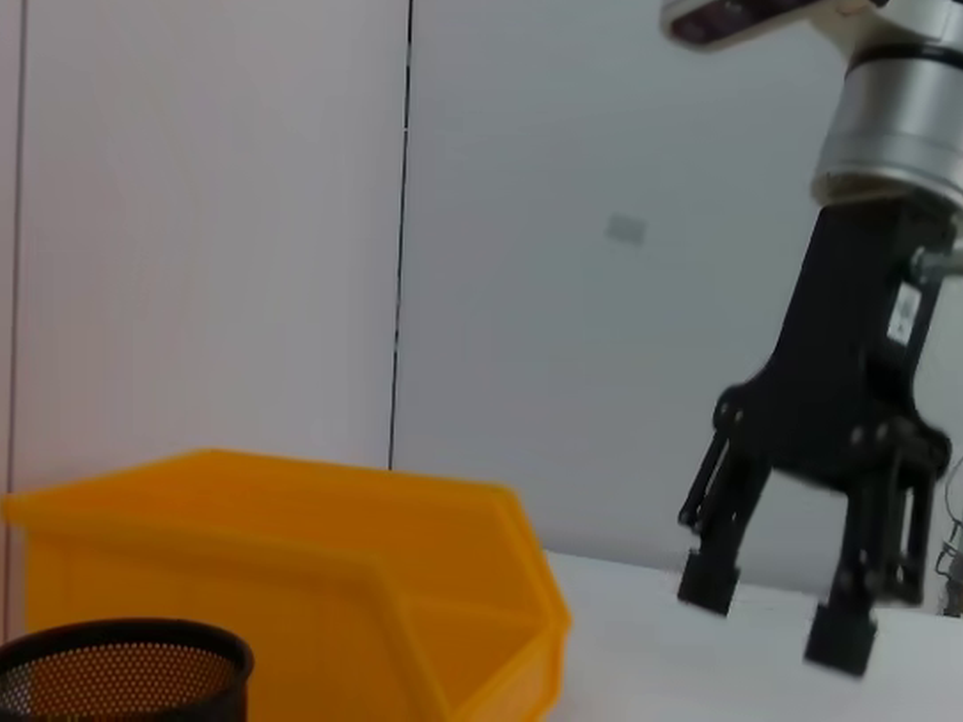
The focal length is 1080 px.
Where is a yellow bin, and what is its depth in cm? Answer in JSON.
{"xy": [282, 582], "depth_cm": 41.4}
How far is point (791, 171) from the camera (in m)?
0.80
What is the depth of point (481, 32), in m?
0.88
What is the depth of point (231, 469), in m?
0.56
